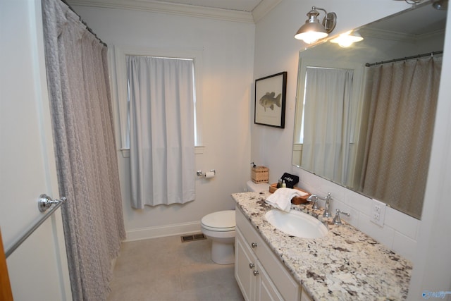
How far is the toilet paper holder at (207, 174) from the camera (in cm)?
289.6
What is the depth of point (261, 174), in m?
2.516
